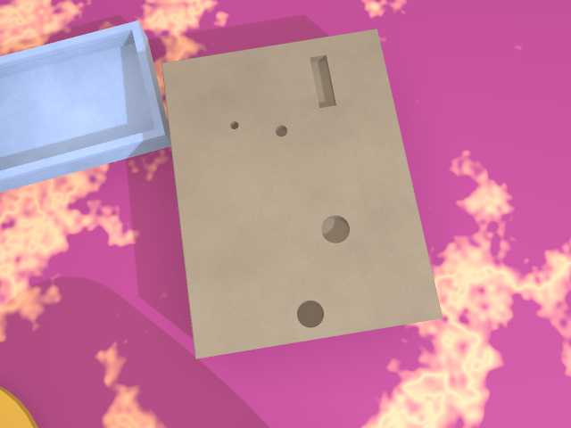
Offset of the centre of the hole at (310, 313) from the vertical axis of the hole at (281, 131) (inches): 4
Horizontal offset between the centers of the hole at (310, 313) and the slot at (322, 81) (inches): 5
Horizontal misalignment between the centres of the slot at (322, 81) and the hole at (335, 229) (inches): 3
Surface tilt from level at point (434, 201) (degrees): 0
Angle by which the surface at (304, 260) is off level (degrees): 0
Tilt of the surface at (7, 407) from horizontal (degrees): 0
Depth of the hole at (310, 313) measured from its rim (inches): 1
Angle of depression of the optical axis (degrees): 78
